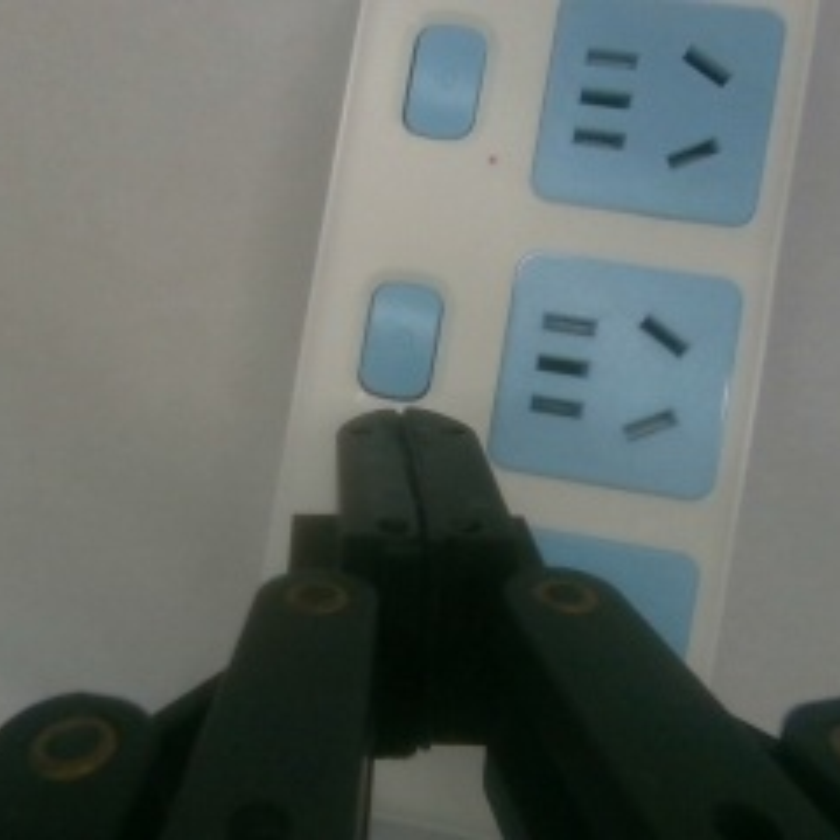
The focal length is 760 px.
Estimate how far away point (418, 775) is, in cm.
9.5
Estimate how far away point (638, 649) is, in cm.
6.3
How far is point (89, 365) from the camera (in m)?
0.153
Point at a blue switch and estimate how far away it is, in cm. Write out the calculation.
Pixel: (449, 64)
Edge pixels: (409, 76), (478, 87)
Apparent span = √((478 − 409)² + (87 − 76)²) = 70 px
True span ≈ 1.1 cm
Depth = focal length × true span / apparent span = 760 × 1.1 / 70 = 11.9 cm
